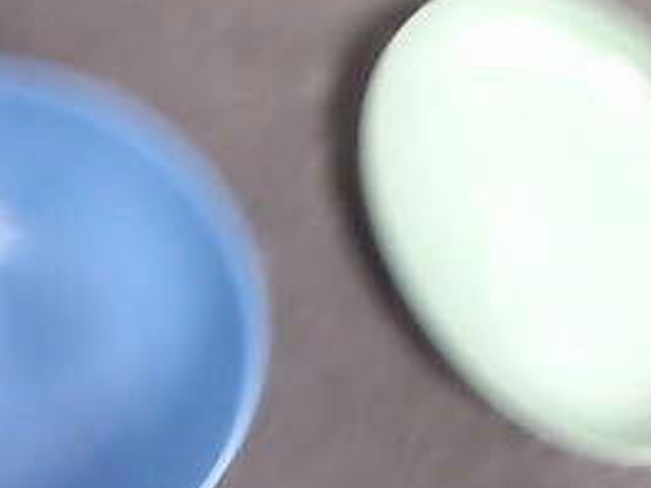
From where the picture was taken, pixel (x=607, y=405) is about 42 centimetres away.
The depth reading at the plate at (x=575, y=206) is 46 centimetres.
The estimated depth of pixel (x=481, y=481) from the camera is 39 centimetres.
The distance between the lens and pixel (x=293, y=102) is 42 centimetres.
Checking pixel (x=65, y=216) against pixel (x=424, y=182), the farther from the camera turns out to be pixel (x=424, y=182).
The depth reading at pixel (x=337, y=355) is 39 centimetres.
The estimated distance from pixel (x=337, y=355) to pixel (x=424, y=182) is 8 centimetres.
